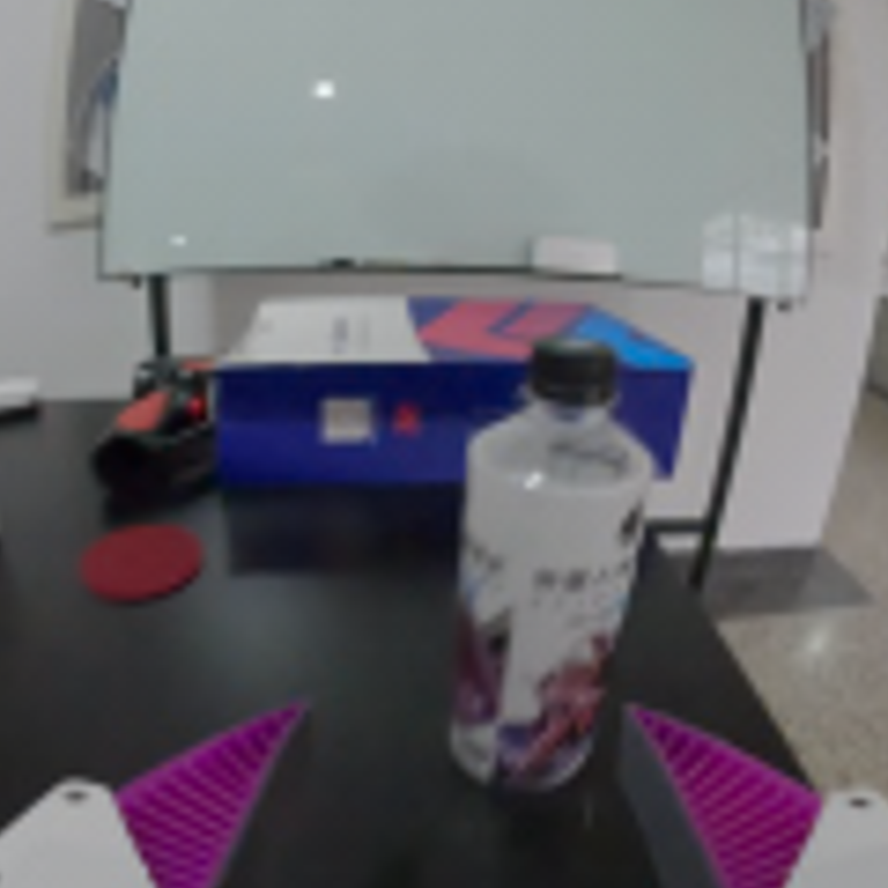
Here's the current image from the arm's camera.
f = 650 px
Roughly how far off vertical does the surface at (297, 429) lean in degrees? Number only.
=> 8
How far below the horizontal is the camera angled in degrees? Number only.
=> 22
